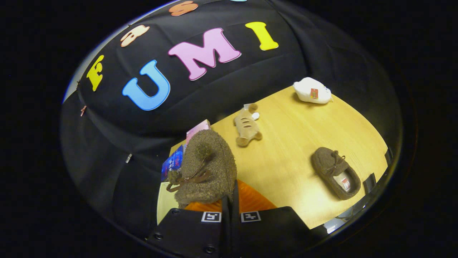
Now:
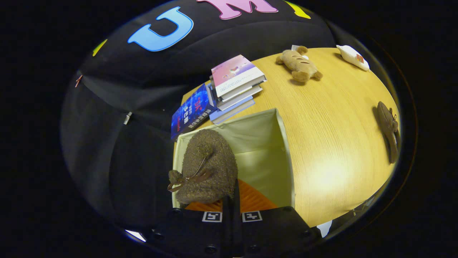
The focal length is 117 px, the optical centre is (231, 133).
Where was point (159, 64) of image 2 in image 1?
[151, 121]
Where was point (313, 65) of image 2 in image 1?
[256, 126]
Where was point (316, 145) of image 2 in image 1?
hidden
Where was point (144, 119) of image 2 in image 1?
[141, 161]
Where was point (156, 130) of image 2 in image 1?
[151, 171]
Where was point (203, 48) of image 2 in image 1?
[181, 111]
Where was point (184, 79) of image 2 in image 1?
[170, 134]
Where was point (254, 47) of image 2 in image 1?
[220, 108]
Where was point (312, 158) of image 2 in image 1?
hidden
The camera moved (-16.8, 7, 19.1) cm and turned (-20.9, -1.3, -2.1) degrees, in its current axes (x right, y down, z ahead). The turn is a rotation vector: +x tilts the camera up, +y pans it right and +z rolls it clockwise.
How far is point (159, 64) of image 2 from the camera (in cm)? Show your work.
Match in image 1: (151, 121)
Lens distortion: too large to triangulate
Depth: about 45.5 cm
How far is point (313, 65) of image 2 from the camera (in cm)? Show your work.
Match in image 1: (256, 126)
Lens distortion: too large to triangulate
Depth: about 26.2 cm
